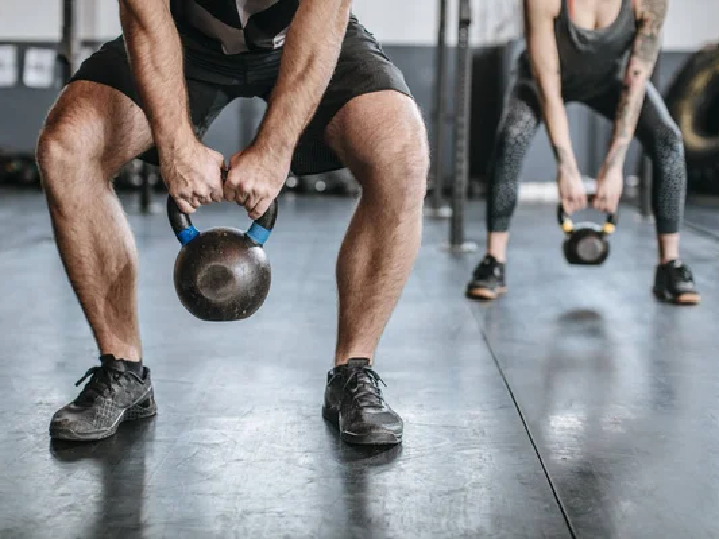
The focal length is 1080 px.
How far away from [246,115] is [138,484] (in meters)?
6.14

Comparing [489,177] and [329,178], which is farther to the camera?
[329,178]

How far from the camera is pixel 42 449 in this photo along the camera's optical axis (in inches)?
59.8

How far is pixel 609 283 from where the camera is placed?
128 inches

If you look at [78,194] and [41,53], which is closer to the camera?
[78,194]

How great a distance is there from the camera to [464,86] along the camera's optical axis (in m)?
3.96

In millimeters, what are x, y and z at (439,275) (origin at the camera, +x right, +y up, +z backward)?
(252, -19, -3409)

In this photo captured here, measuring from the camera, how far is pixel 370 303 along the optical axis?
1702 millimetres

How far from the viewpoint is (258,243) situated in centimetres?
153

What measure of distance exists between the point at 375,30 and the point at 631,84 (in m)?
4.92

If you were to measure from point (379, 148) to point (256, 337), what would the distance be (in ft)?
2.85

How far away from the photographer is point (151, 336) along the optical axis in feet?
7.79

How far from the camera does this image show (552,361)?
2.17 meters

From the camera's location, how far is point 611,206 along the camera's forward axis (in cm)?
262

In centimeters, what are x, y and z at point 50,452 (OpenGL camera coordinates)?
(-43, -26, -151)

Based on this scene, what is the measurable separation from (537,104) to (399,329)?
90cm

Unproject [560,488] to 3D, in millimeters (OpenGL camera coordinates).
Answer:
(254, -277, -1362)

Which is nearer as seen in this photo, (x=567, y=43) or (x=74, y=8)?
(x=567, y=43)

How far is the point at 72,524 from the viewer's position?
47.8 inches

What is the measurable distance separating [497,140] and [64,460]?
1907mm

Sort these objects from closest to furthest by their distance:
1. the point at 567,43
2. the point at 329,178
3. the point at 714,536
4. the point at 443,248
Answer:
the point at 714,536, the point at 567,43, the point at 443,248, the point at 329,178

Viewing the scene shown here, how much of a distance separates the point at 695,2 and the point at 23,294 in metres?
5.93

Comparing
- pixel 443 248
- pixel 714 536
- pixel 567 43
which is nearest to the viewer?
pixel 714 536
